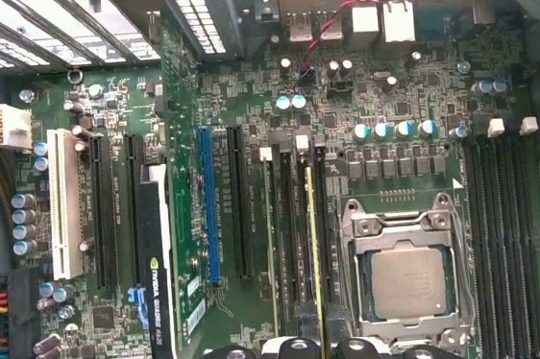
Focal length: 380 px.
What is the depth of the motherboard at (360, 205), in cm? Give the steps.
True span ~ 30.9 cm
Opposite edges: (35, 213), (539, 201)
Span in the image = sqrt((539 - 35)**2 + (213 - 201)**2) = 504 px
Depth = focal length * true span / span in the image = 380 * 30.9 / 504 = 23.3 cm
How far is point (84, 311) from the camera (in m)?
0.226
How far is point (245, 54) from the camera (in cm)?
23.5
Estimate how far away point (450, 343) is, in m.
0.225
